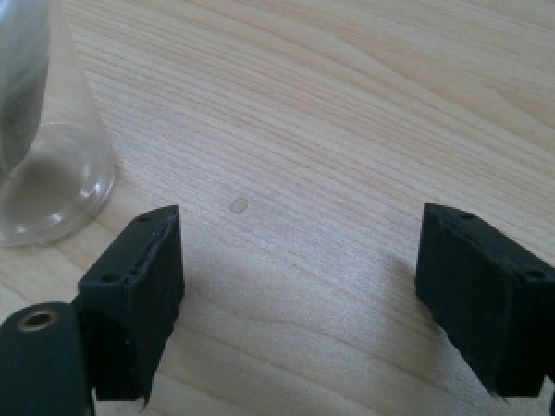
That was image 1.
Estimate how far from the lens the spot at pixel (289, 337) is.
9.9 centimeters.
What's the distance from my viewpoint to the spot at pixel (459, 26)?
16.3 centimeters.
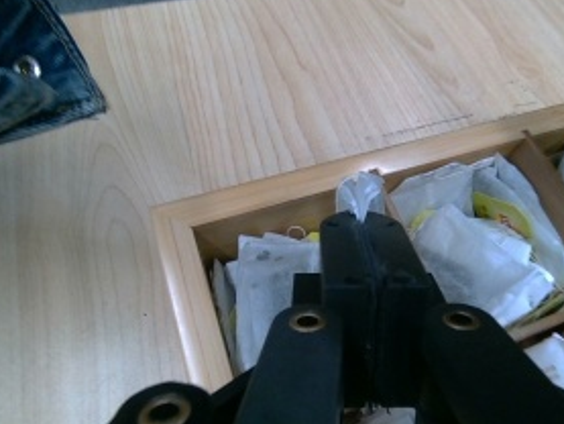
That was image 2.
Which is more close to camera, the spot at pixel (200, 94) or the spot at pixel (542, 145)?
The spot at pixel (542, 145).
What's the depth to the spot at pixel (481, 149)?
16.8 centimeters.
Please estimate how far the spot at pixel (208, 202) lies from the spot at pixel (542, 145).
13.9 centimeters.
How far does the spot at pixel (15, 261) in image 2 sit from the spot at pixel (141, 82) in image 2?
12.5 centimeters.
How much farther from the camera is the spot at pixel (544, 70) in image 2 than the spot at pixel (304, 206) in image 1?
17.8 centimeters.
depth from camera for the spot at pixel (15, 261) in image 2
22.2 centimeters.
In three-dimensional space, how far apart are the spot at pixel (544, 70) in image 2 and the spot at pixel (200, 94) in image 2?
23.7 centimeters.
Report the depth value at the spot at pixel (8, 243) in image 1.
10.9 centimeters.
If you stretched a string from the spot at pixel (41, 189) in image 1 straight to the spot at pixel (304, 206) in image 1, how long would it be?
7.9 centimeters.
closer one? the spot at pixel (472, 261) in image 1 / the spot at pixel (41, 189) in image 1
The spot at pixel (472, 261) in image 1.
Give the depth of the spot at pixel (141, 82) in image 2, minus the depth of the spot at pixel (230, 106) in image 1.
14.2 centimeters.
